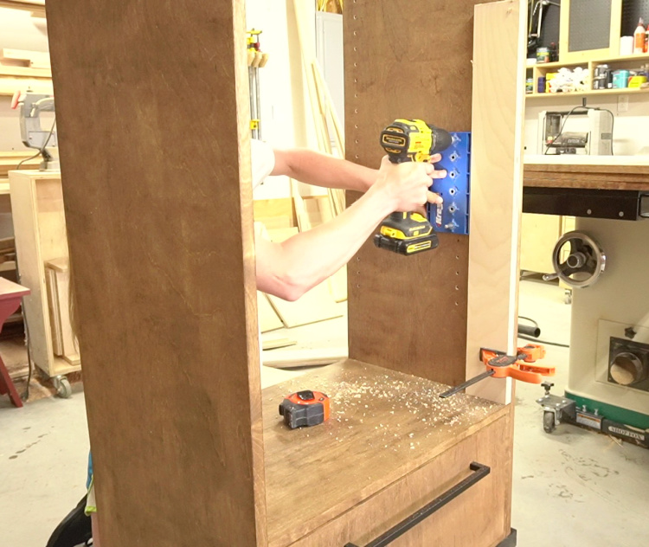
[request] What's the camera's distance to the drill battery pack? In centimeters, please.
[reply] 146
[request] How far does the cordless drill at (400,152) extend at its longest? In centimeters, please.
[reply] 20
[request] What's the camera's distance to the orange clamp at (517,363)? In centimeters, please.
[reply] 150
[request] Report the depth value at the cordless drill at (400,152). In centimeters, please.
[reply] 146
